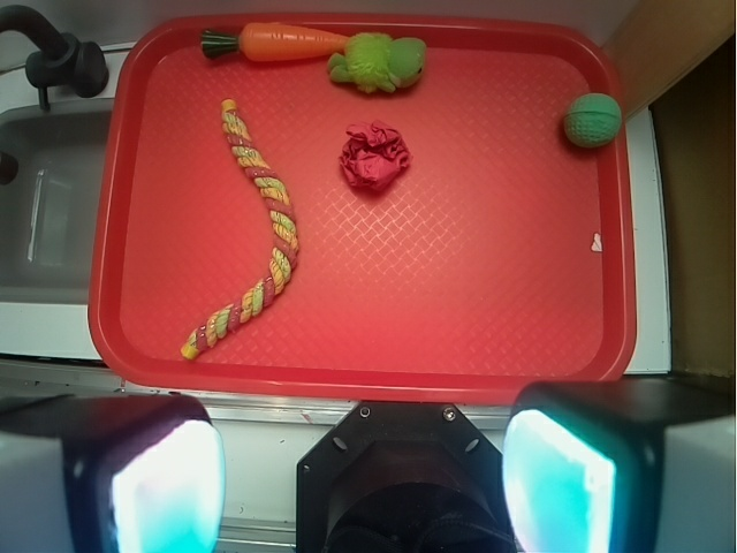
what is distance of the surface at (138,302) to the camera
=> 29 centimetres
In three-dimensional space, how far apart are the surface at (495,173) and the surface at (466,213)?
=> 4 centimetres
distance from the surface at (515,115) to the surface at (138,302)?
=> 34 centimetres
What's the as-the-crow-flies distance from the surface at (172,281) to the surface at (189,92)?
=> 16 centimetres
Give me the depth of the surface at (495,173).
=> 30 centimetres
